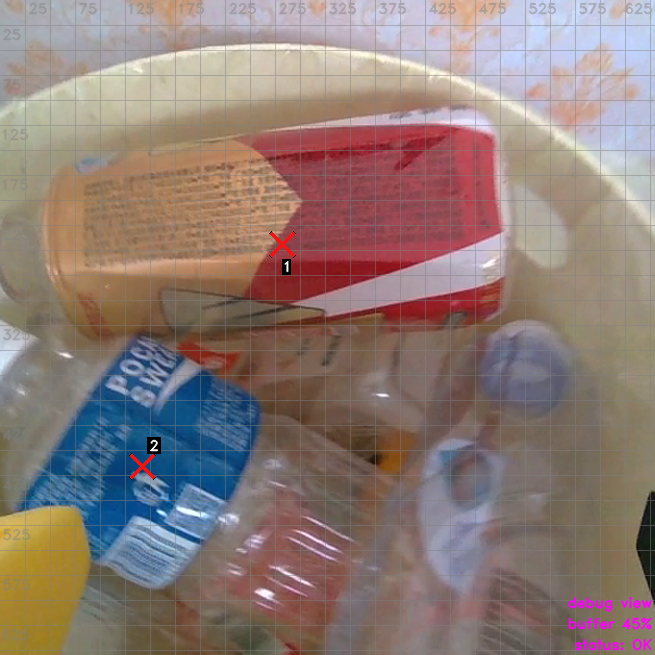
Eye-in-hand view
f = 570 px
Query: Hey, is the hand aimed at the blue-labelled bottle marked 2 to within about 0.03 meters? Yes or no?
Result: No.
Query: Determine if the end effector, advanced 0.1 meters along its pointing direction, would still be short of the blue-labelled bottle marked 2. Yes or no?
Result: No.
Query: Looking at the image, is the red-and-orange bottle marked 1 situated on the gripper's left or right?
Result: left
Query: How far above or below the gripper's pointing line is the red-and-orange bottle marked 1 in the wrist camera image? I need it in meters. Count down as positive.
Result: -0.02
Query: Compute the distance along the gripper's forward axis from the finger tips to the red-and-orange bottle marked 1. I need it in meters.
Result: 0.09
